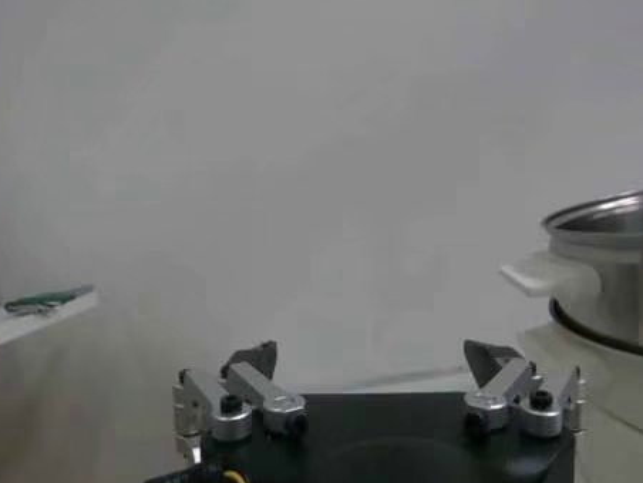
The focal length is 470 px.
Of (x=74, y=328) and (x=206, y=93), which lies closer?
(x=206, y=93)

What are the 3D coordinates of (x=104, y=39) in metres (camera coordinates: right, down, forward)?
(-0.302, -0.281, 0.663)

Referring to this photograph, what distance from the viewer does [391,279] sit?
652 millimetres

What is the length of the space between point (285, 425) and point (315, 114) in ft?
1.73

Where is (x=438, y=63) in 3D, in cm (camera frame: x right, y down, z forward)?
(15.6, -23.5, 60.7)

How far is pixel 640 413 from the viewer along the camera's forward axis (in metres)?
0.27

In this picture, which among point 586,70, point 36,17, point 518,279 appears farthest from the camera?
point 36,17

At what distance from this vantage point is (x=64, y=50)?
67.2 centimetres

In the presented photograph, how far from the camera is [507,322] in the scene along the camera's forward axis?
63.9 centimetres

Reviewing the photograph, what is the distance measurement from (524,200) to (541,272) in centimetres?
33.8

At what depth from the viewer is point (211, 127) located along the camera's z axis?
658 millimetres

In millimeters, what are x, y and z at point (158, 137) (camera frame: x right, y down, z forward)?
(-228, -146, 669)

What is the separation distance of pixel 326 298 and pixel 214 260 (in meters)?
0.17

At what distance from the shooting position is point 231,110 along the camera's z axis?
2.137ft

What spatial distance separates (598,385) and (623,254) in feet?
0.30

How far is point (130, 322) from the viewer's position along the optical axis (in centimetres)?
70.9

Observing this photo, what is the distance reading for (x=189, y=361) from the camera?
705mm

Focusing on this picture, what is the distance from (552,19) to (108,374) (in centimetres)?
80.0

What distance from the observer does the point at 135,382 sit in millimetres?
720

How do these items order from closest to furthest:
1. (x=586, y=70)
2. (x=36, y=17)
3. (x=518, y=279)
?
(x=518, y=279) → (x=586, y=70) → (x=36, y=17)

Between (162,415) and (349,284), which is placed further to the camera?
(162,415)

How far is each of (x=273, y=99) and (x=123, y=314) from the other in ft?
1.26
